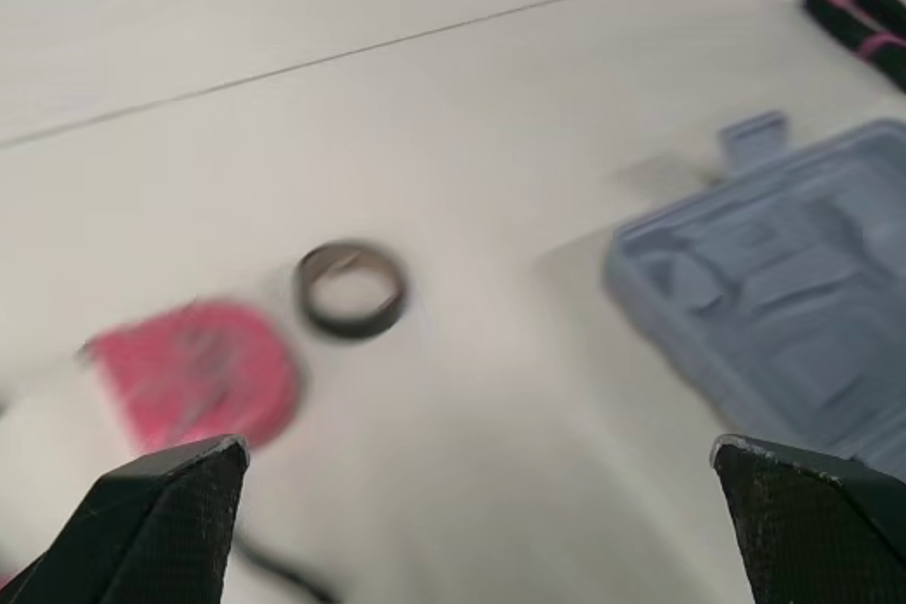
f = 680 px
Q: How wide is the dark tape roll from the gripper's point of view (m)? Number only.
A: 0.042
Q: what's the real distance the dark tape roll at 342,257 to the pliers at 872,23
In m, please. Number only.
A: 0.362
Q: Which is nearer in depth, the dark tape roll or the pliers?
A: dark tape roll
